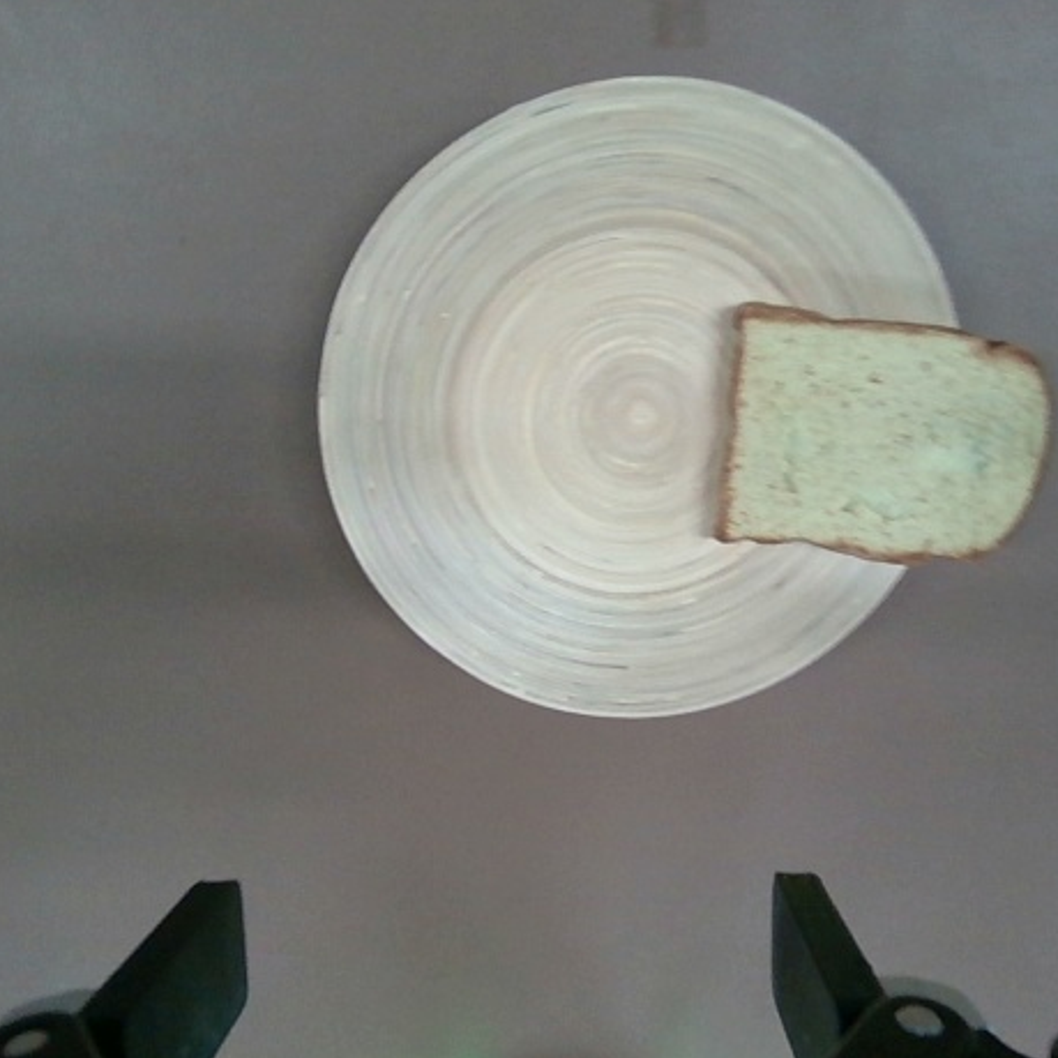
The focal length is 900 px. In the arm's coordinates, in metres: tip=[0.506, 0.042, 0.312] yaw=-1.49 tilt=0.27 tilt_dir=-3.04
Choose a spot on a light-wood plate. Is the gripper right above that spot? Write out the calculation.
Light-wood plate: at (542, 455)
Going straight down, the gripper lands at: (543, 460)
Error right in the image ~ -0.001 m
Error up in the image ~ 0.002 m
Image right, in the arm's axes = (cos(yaw), sin(yaw)) = (cos(-1.49), sin(-1.49)) = (0.081, -0.997)
Image up, in the arm's axes = (-sin(yaw), cos(yaw)) = (0.997, 0.081)
Move = error right * image right + error up * image up = -0.001 * (0.081, -0.997) + 0.002 * (0.997, 0.081) = (0.002, 0.001) m
New position = tip + move = (0.506, 0.042) + (0.002, 0.001) = (0.508, 0.043) m
Distance to move = sqrt(0.002**2 + 0.001**2) = 0.002 m
Lined up (within 0.02 m)? 0.002 < 0.02, so yes
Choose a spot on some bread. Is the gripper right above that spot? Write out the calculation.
Bread: at (879, 436)
Going straight down, the gripper lands at: (543, 460)
Error right in the image ~ 0.157 m
Error up in the image ~ 0.018 m
Image right, in the arm's axes = (cos(yaw), sin(yaw)) = (cos(-1.49), sin(-1.49)) = (0.081, -0.997)
Image up, in the arm's axes = (-sin(yaw), cos(yaw)) = (0.997, 0.081)
Move = error right * image right + error up * image up = 0.157 * (0.081, -0.997) + 0.018 * (0.997, 0.081) = (0.031, -0.155) m
New position = tip + move = (0.506, 0.042) + (0.031, -0.155) = (0.537, -0.113) m
Distance to move = sqrt(0.031**2 + (-0.155)**2) = 0.158 m
Lined up (within 0.02 m)? 0.158 >= 0.02, so no
